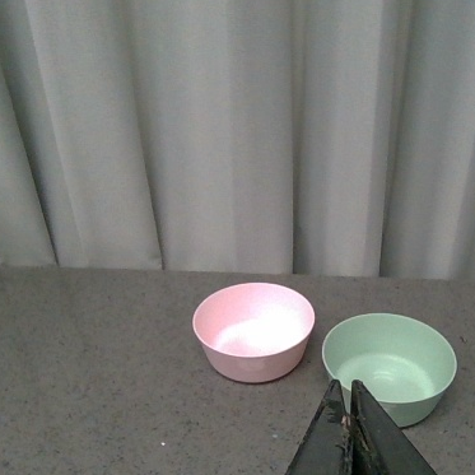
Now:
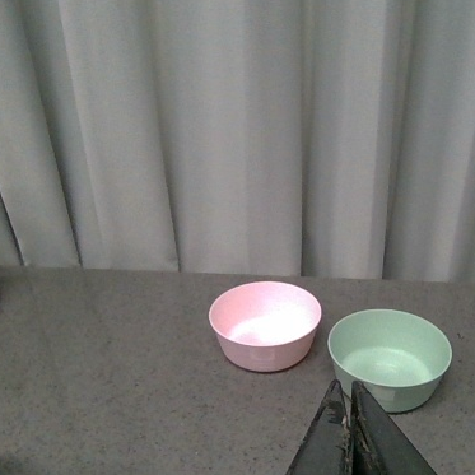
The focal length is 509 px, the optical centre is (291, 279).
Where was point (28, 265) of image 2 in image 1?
[0, 264]
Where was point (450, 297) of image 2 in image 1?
[451, 296]
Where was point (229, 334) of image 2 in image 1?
[215, 342]
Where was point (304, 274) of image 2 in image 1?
[296, 271]
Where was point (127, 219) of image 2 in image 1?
[106, 215]
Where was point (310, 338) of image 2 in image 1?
[302, 345]
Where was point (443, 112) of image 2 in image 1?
[445, 98]
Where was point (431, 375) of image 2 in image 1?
[433, 385]
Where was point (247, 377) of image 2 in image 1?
[235, 389]
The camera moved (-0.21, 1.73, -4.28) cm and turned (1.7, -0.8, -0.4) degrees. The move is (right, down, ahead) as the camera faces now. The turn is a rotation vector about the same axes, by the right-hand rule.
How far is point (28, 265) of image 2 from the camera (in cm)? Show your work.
In image 1: (0, 264)
Lens distortion: small
Without the rotation = (0, 264) rotated by (-1.7, 0.8, 0.4) degrees = (10, 277)
Parallax in x = 10 - 28 = -18 px
Pixels from centre = 10 - 291 = -281 px
Depth = (focal length · move right - pixels from centre · move ahead) / parallax = (509 · (-0.21) - (-281) · (-4.28)) / (-18) = (-106.89 - 1202.68) / (-18) = -1309.57 / (-18) = 72.8 cm
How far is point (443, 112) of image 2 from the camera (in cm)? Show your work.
In image 1: (445, 98)
Lens distortion: small
Without the rotation = (445, 98) rotated by (-1.7, 0.8, 0.4) degrees = (452, 115)
Parallax in x = 452 - 443 = 9 px, too small to triangulate
Estimated depth ≈ 61.0 cm
